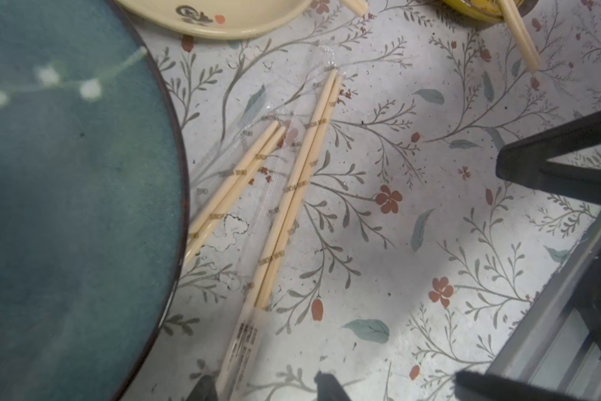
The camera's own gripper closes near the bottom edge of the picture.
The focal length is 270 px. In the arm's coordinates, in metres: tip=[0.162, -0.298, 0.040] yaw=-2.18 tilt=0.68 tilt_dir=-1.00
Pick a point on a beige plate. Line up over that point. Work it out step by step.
Beige plate: at (211, 18)
Going straight down, the gripper lands at: (255, 363)
Error right in the image ≈ -0.024 m
Error up in the image ≈ 0.157 m
Image right, in the arm's axes = (cos(yaw), sin(yaw)) = (cos(-2.18), sin(-2.18)) = (-0.572, -0.820)
Image up, in the arm's axes = (-sin(yaw), cos(yaw)) = (0.820, -0.572)
Move = error right × image right + error up × image up = -0.024 × (-0.572, -0.820) + 0.157 × (0.820, -0.572) = (0.142, -0.070) m
New position = tip + move = (0.162, -0.298) + (0.142, -0.070) = (0.304, -0.368) m
Distance to move = √(0.142² + (-0.070)²) = 0.158 m
Lined up already (within 0.02 m)? 0.158 ≥ 0.02, so no
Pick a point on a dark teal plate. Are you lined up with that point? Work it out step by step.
Dark teal plate: at (49, 205)
Going straight down, the gripper lands at: (255, 363)
Error right in the image ≈ -0.082 m
Error up in the image ≈ 0.063 m
Image right, in the arm's axes = (cos(yaw), sin(yaw)) = (cos(-2.18), sin(-2.18)) = (-0.572, -0.820)
Image up, in the arm's axes = (-sin(yaw), cos(yaw)) = (0.820, -0.572)
Move = error right × image right + error up × image up = -0.082 × (-0.572, -0.820) + 0.063 × (0.820, -0.572) = (0.099, 0.031) m
New position = tip + move = (0.162, -0.298) + (0.099, 0.031) = (0.261, -0.267) m
Distance to move = √(0.099² + 0.031²) = 0.104 m
Lined up (within 0.02 m)? 0.104 ≥ 0.02, so no
